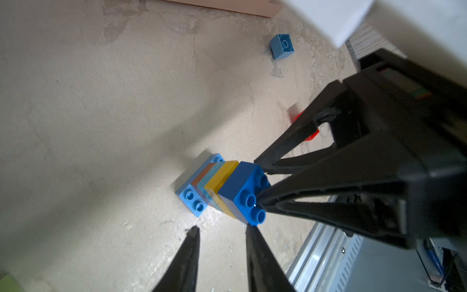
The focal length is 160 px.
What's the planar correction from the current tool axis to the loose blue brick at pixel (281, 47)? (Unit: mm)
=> It's 94 mm right and 97 mm up.
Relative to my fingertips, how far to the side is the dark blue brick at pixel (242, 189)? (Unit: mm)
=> Probably 12 mm right.
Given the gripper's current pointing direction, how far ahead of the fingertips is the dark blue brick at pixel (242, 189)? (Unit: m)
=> Close to 0.026 m.
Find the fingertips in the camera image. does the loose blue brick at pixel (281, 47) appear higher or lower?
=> In the camera image, the loose blue brick at pixel (281, 47) appears higher than the fingertips.
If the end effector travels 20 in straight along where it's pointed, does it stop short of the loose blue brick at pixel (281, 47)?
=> nope
